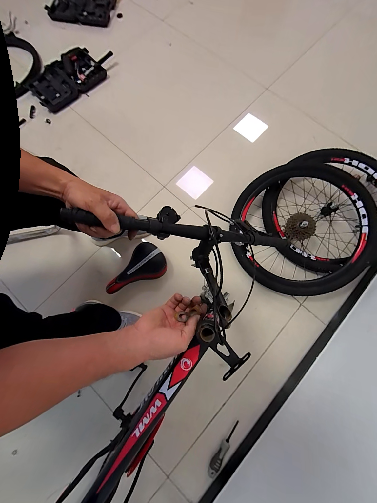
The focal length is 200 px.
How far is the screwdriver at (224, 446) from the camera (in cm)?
69.9
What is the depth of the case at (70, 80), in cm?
111.1
